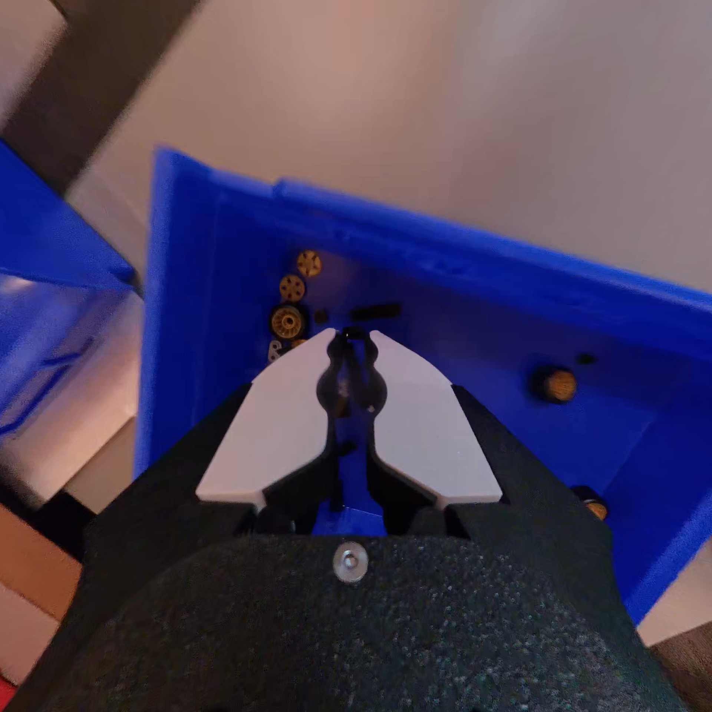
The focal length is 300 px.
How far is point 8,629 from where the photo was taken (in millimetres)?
212

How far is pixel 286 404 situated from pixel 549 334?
0.178 m

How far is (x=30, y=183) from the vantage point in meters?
0.167

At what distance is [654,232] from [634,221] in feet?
0.046

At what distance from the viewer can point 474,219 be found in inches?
6.88

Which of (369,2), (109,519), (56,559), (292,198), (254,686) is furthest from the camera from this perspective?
(56,559)

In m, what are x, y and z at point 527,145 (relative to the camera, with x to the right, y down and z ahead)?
(0.093, -0.115, 0.162)

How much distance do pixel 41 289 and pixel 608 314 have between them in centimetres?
33.4

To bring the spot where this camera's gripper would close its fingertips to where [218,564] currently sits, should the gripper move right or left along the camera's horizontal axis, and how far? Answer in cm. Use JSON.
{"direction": "left", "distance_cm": 2.1}

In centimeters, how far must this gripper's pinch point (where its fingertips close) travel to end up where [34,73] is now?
23.0

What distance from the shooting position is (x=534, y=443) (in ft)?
0.694

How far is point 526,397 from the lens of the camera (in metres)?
0.202

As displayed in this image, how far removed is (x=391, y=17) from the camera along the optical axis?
149 millimetres

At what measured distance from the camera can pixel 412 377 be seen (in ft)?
0.320

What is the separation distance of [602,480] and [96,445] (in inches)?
15.12

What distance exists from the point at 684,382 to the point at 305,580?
0.252 metres

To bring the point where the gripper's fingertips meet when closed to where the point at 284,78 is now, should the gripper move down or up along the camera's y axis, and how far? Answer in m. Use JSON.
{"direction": "up", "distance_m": 0.138}

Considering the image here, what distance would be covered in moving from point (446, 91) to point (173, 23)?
0.146 m

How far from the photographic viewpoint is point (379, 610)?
4.4 cm

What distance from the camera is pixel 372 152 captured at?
0.168 m

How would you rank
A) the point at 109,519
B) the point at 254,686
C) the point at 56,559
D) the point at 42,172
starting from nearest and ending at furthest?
1. the point at 254,686
2. the point at 109,519
3. the point at 42,172
4. the point at 56,559

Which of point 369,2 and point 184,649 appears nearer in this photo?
point 184,649

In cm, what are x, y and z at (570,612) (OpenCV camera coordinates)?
(3.2, 3.9, 4.5)

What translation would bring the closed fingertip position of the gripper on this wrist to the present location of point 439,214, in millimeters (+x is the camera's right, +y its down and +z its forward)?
(50, -74, 32)

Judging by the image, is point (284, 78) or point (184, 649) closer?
point (184, 649)

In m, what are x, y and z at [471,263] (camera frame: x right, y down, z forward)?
(0.041, -0.032, 0.105)
